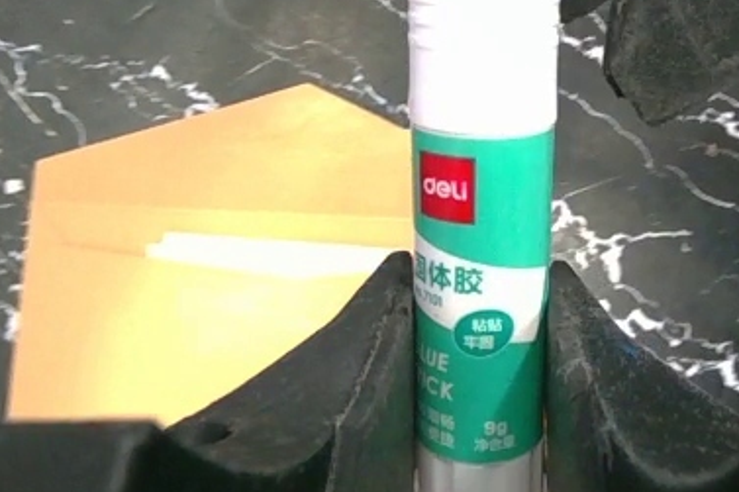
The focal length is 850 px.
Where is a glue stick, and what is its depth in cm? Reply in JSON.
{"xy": [483, 14], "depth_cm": 10.1}
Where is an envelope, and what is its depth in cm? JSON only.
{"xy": [218, 222], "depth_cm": 36.7}
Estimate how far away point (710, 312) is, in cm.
44.1
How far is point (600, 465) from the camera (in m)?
0.071
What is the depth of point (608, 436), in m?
0.074
